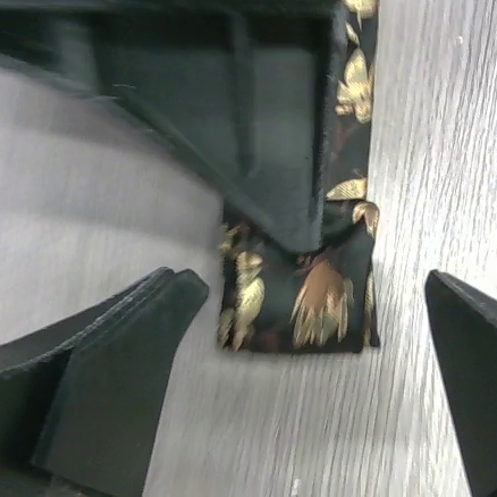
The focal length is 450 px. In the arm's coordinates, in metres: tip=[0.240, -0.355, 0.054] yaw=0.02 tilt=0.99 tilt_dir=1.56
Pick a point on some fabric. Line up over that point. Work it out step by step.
Fabric: at (289, 303)
Going straight down, the gripper lands at: (302, 280)
Gap right in the image: about -0.005 m
Gap up in the image: about -0.009 m
Image right, in the arm's axes = (cos(yaw), sin(yaw)) = (cos(0.02), sin(0.02)) = (1.000, 0.020)
Image up, in the arm's axes = (-sin(yaw), cos(yaw)) = (-0.020, 1.000)
Move = gap right * image right + gap up * image up = -0.005 * (1.000, 0.020) + (-0.009) * (-0.020, 1.000) = (-0.005, -0.009) m
Target = tip + move = (0.240, -0.355) + (-0.005, -0.009) = (0.235, -0.364) m
Length of the move = sqrt((-0.005)^2 + (-0.009)^2) = 0.010 m
Lined up before the move (within 0.02 m)? 0.010 < 0.02, so yes
